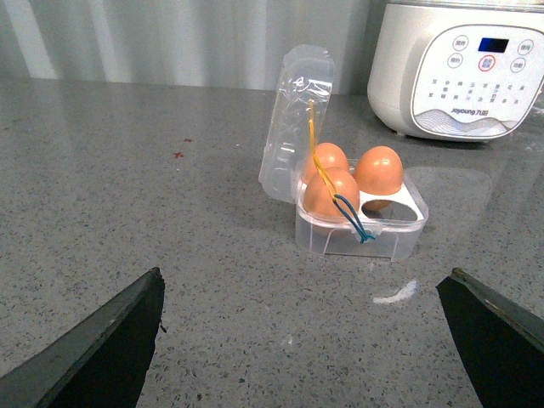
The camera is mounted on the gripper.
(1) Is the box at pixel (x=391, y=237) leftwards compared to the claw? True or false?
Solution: False
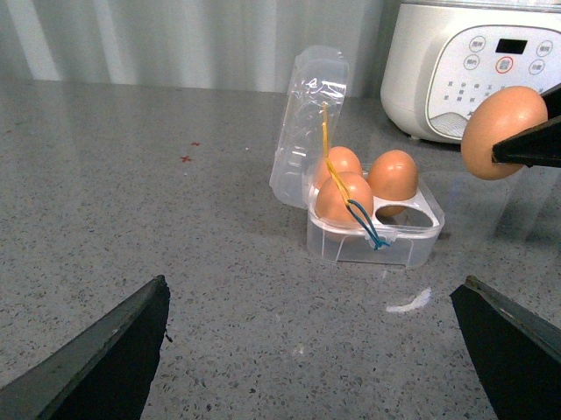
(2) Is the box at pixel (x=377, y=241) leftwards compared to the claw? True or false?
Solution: False
